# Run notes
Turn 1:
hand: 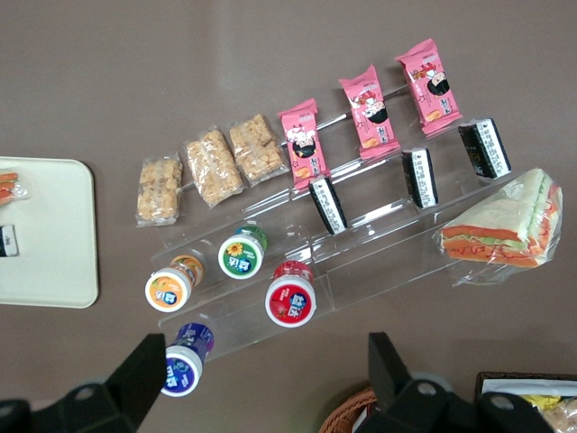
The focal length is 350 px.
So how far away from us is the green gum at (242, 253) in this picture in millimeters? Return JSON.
{"answer_mm": 430}
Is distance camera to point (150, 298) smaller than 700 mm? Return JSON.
{"answer": true}
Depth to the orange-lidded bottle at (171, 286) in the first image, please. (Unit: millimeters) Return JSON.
{"answer_mm": 439}
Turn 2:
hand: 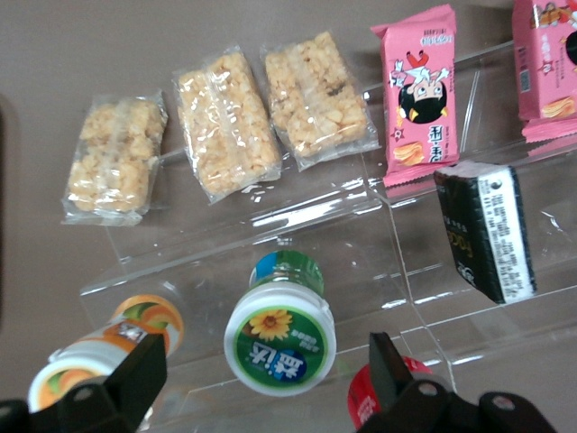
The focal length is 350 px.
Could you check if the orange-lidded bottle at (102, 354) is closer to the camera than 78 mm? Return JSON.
{"answer": false}
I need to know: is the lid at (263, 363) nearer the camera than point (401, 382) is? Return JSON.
{"answer": false}
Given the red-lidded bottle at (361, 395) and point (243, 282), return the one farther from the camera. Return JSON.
{"answer": "point (243, 282)"}
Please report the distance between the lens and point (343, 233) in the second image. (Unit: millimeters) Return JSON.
{"answer_mm": 324}
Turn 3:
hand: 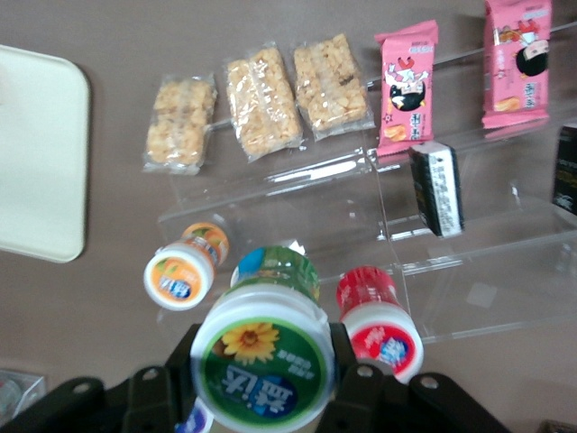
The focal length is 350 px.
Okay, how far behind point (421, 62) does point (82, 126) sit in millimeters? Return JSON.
{"answer_mm": 108}
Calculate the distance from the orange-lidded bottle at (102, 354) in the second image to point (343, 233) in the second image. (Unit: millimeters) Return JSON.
{"answer_mm": 214}
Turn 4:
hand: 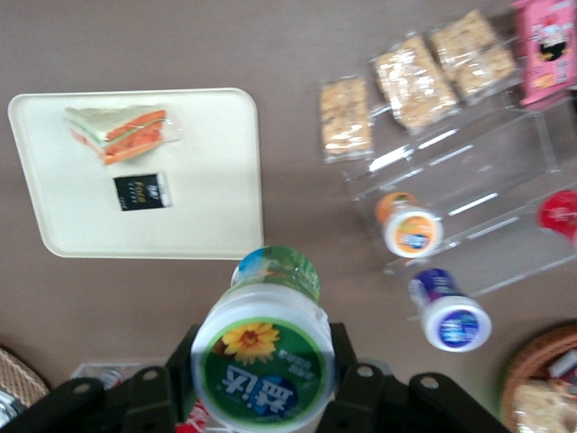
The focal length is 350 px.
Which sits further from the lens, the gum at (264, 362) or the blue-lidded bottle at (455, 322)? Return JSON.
{"answer": "blue-lidded bottle"}
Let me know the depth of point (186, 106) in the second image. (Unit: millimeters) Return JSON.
{"answer_mm": 288}
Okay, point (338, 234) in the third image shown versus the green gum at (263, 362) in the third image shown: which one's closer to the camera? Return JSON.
{"answer": "green gum at (263, 362) in the third image shown"}
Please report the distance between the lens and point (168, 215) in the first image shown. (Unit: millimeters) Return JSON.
{"answer_mm": 538}
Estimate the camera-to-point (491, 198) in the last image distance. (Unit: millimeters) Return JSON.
{"answer_mm": 515}
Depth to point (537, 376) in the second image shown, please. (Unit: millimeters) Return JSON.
{"answer_mm": 344}
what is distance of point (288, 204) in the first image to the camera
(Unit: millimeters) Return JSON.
{"answer_mm": 583}
